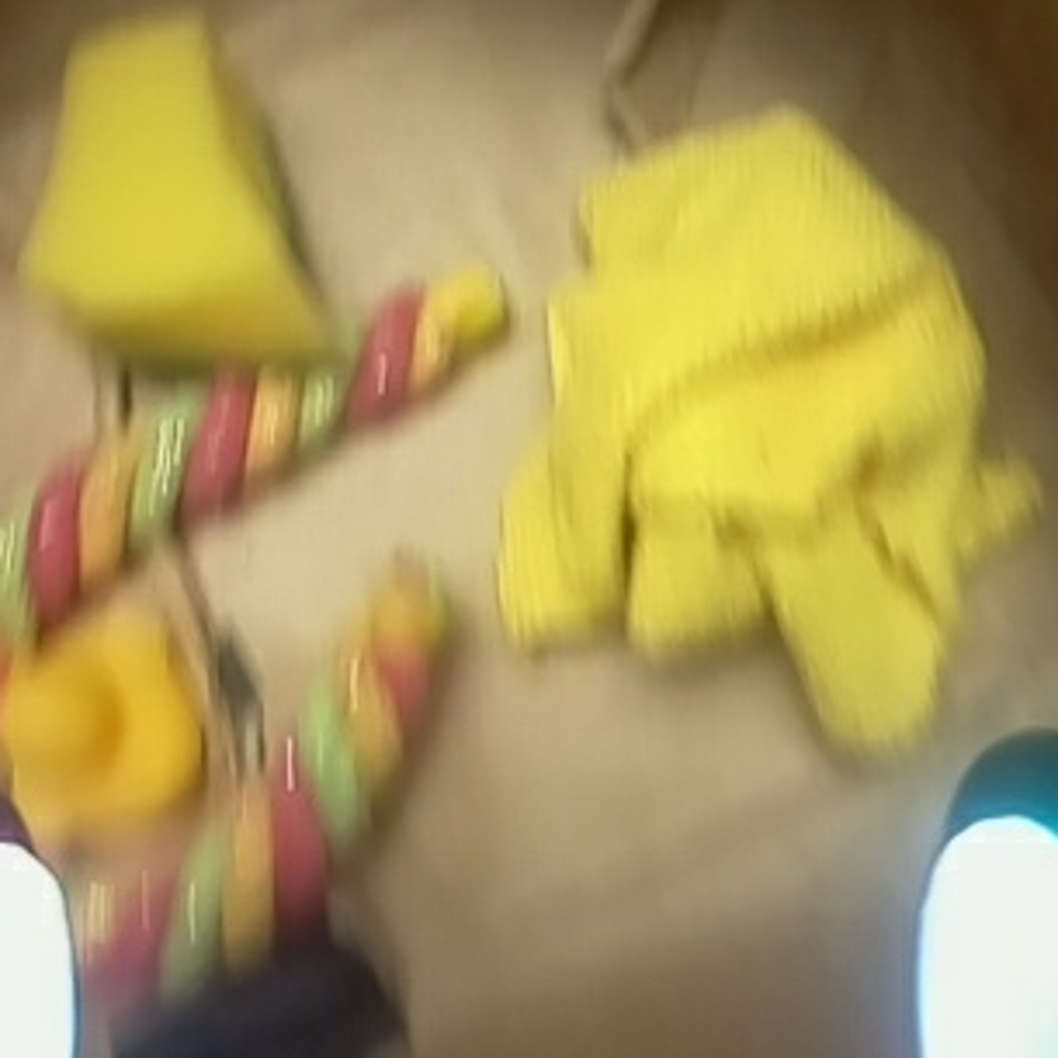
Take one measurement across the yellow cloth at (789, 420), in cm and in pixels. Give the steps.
Physical size ≈ 7.5 cm
Edges: (720, 644), (865, 176)
Size in the image = √((865 - 720)² + (644 - 176)²) = 490 px
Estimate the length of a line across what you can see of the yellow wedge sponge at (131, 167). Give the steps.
Physical size ≈ 5.9 cm
Edges: (88, 37), (197, 363)
Size in the image = √((197 - 88)² + (363 - 37)²) = 344 px
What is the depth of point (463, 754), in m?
0.190
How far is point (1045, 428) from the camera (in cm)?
19.0
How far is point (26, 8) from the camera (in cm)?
20.4
